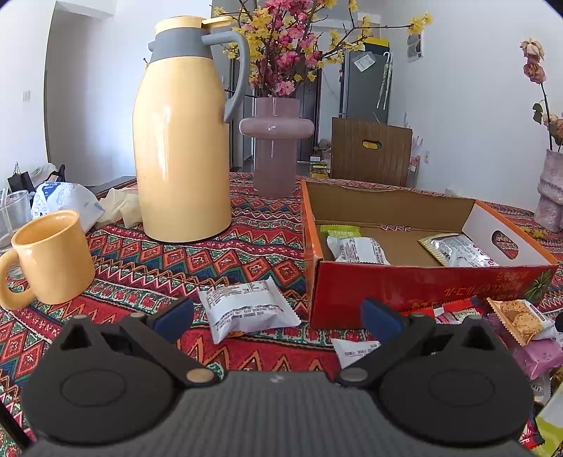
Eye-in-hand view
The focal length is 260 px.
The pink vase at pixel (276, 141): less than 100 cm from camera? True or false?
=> True.
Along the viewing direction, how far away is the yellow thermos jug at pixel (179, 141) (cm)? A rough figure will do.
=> 29 cm.
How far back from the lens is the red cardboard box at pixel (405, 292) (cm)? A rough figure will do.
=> 19 cm.
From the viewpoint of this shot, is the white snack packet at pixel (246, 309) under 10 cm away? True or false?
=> False.
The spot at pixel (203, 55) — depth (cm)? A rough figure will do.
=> 27 cm.
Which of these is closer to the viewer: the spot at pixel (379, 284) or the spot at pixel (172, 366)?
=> The spot at pixel (172, 366).
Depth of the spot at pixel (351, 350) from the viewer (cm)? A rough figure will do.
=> 17 cm.
